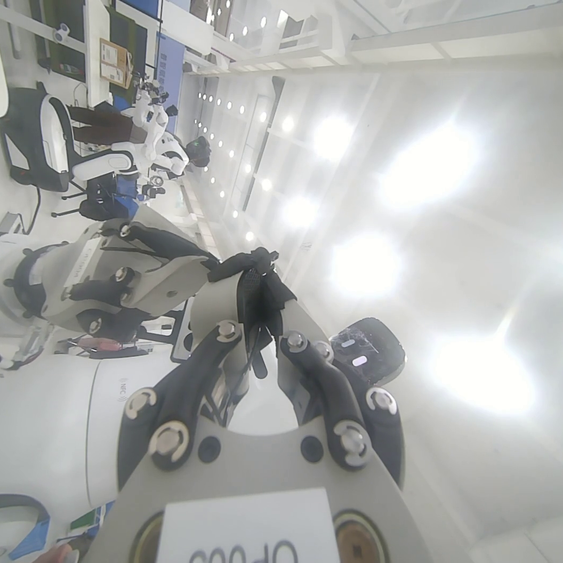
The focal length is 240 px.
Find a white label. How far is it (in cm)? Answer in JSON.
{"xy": [290, 527], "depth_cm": 5.1}
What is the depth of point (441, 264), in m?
2.437
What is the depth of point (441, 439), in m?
2.372
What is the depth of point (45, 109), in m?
1.263
